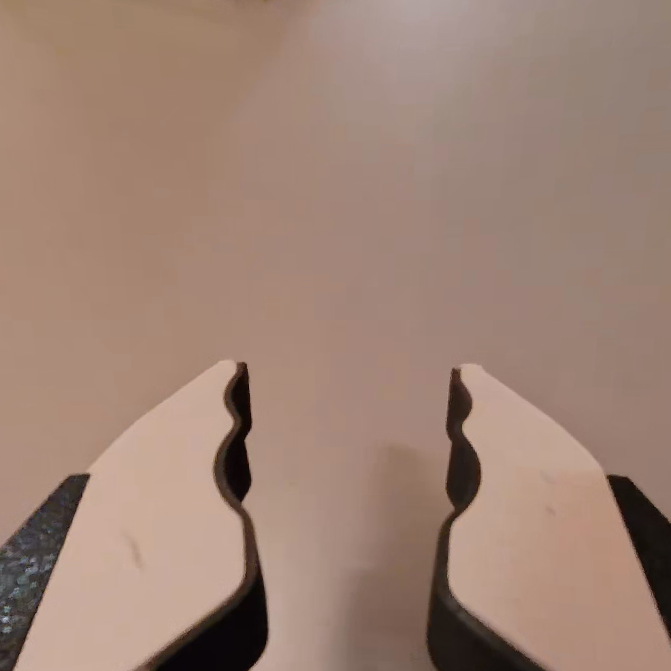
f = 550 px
Depth-wise, which is further back, pixel [342, 600] or pixel [339, 257]? Reply in plain English. I'd go with pixel [339, 257].
So which is further, pixel [456, 151] or pixel [8, 87]? Reply in plain English. That's pixel [8, 87].
Report the depth value at pixel [285, 125]. Reply in plain English. Approximately 0.334 m.
Please compute the straight-line distance between pixel [285, 125] and pixel [342, 600]. Reply in plain English. I get 0.258 m.
Find the distance between pixel [457, 303] and the camera. Reply in plain English. The depth is 0.268 m.
Camera distance of pixel [256, 458]? Reply in plain English. Maybe 0.242 m.
How far apart are pixel [457, 303] and pixel [256, 458] in real space, point to point? Reply in plain English. 0.121 m
What is the distance between pixel [8, 87] and pixel [456, 151], measured point to point? Reply in plain English. Close to 0.281 m.
